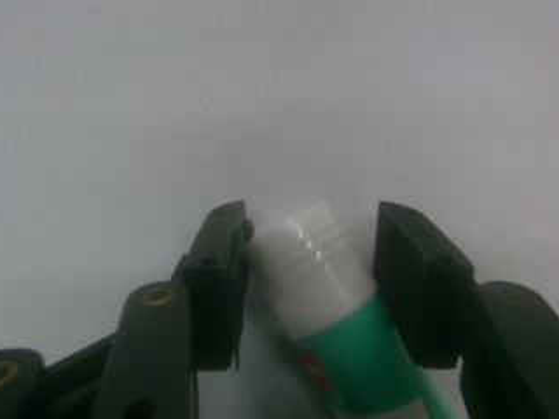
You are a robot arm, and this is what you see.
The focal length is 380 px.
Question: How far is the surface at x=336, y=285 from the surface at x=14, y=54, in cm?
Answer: My estimate is 12.0 cm.

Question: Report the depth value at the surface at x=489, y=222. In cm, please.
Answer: The camera is 11.6 cm from the surface at x=489, y=222.

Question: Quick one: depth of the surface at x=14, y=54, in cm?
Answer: Roughly 11.7 cm.

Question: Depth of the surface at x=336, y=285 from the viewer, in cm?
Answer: 7.8 cm, roughly.

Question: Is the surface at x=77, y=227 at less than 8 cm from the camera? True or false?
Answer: false

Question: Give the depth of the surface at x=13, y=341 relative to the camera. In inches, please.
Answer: 4.1 in.

